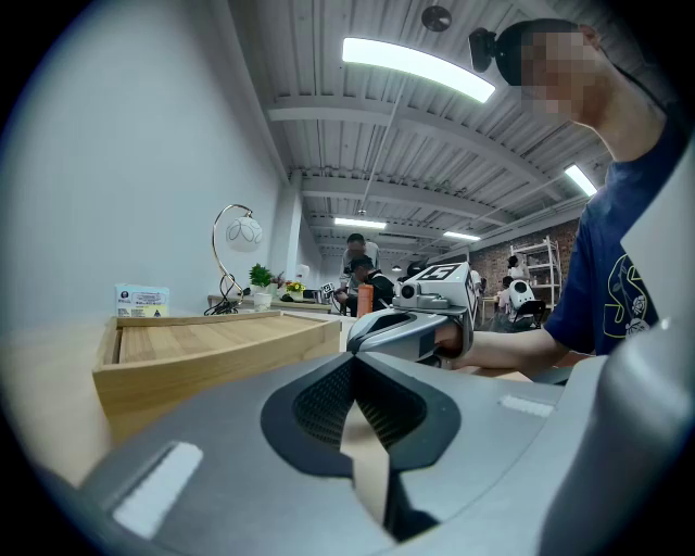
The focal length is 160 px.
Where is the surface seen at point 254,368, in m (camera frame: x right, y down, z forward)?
(-0.082, 0.080, 0.119)

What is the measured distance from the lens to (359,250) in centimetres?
153.2

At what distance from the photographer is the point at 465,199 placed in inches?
106.96

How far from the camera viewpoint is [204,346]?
0.139m

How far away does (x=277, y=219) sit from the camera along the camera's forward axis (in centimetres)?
237.1

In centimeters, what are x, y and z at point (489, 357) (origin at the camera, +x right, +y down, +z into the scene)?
(19.7, 11.5, 17.6)

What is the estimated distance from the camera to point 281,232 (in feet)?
7.734

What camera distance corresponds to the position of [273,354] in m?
0.140

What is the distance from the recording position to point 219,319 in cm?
23.0

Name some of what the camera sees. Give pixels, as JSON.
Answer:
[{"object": "box", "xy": [206, 353]}]

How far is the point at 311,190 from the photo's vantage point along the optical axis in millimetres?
2556
